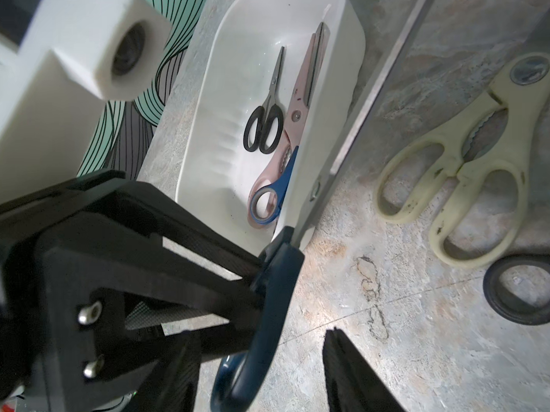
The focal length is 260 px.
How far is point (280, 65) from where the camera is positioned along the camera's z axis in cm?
28.3

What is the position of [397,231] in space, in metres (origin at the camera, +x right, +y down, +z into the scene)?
(0.089, 0.017, 0.200)

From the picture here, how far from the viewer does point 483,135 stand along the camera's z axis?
6.81 inches

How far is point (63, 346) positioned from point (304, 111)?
228mm

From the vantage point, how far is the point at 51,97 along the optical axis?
0.077 metres

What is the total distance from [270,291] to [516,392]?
0.514 ft

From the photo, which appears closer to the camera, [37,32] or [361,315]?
[37,32]

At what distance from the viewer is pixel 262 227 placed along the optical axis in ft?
0.878

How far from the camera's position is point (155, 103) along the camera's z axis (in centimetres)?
51.5

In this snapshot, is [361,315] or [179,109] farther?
[179,109]

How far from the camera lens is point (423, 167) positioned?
7.62 inches

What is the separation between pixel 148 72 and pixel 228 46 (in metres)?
0.223

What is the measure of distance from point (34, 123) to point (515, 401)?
251 millimetres

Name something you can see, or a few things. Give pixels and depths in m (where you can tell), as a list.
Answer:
- blue scissors (283,179)
- pink scissors (299,107): 0.248 m
- small black scissors (263,126): 0.291 m

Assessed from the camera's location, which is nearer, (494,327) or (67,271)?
(67,271)

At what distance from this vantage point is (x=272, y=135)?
11.38 inches

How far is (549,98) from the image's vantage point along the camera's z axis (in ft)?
0.515

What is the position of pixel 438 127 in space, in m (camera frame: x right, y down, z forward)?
(0.109, -0.050, 0.182)
